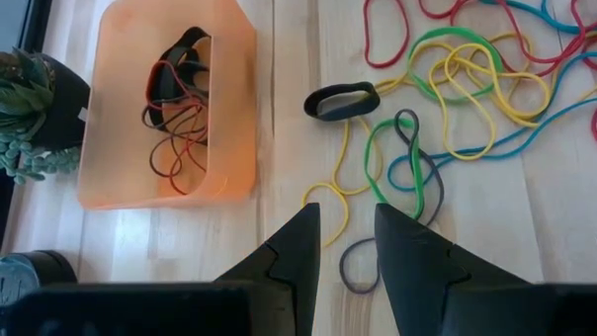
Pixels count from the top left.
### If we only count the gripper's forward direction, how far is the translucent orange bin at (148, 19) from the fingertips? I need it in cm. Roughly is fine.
23

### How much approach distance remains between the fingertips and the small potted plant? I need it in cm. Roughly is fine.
19

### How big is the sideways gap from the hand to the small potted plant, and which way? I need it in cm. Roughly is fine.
left by 26

